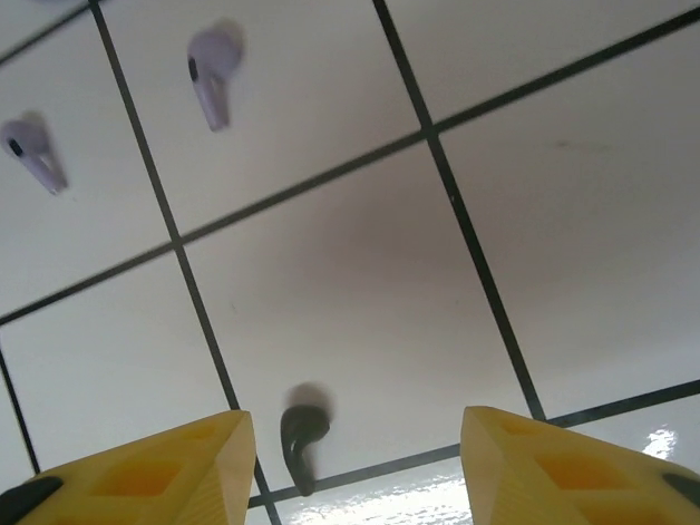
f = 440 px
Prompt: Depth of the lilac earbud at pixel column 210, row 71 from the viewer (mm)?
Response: It's about 151 mm away.

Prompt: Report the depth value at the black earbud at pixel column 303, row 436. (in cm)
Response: It's roughly 14.8 cm from the lens.

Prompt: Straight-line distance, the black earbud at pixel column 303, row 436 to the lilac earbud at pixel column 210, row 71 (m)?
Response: roughly 0.128 m

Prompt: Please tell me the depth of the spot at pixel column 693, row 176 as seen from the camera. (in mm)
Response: Close to 126 mm.

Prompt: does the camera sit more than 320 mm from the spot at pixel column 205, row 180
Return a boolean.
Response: false

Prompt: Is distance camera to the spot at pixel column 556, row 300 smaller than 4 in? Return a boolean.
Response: false

